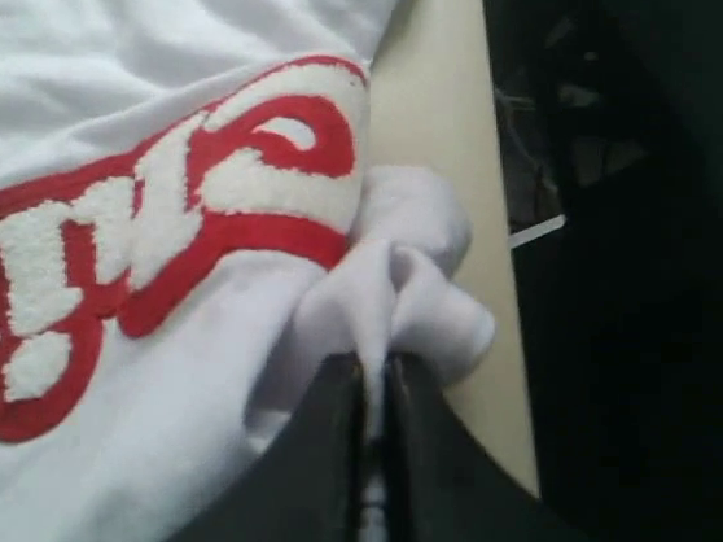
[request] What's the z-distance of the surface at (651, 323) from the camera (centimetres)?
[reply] It's about 32.6 centimetres away.
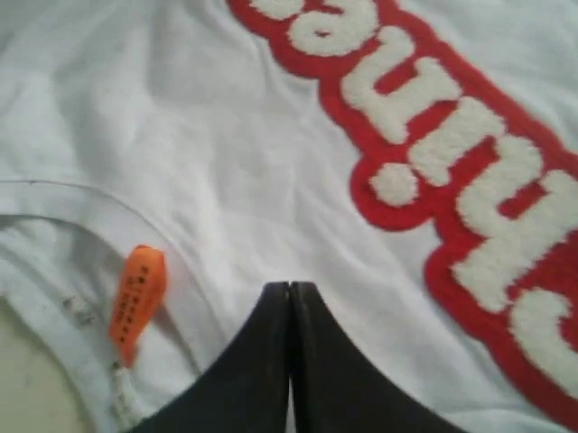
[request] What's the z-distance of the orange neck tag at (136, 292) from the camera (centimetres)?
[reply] It's about 17.4 centimetres away.
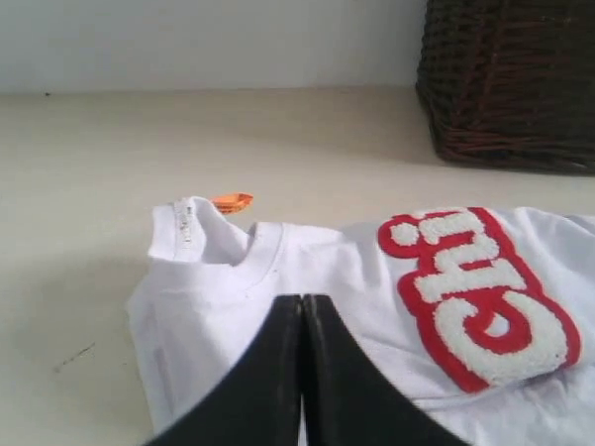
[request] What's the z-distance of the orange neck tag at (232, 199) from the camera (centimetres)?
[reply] It's about 45.4 centimetres away.
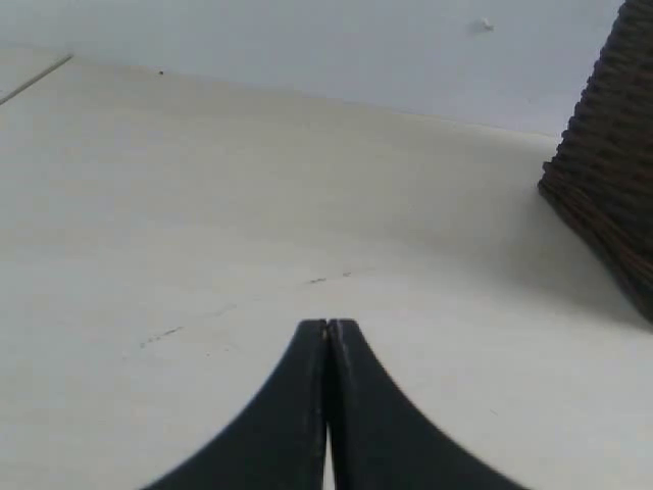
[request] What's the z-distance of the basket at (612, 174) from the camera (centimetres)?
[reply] It's about 45.6 centimetres away.
